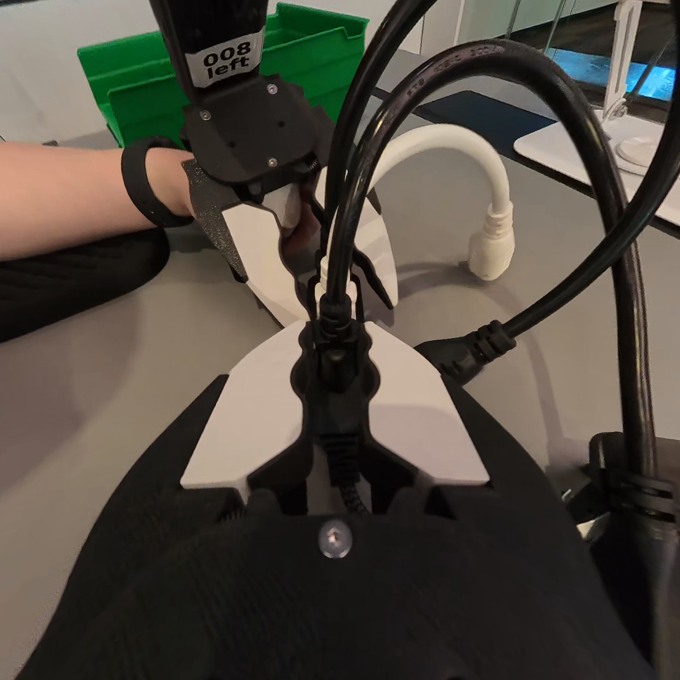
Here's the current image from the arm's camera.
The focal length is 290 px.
<question>I'd like the distance from the camera to the spot at <197, 487>.</question>
<answer>62 mm</answer>
<question>Could you estimate how far the spot at <187, 23> is from the camera?</question>
<answer>109 mm</answer>
<question>please estimate depth for the spot at <505, 27></question>
<answer>2771 mm</answer>
<question>Looking at this photo, is the spot at <164, 293> farther from the camera than the spot at <386, 186>? Answer yes or no.</question>
<answer>No</answer>
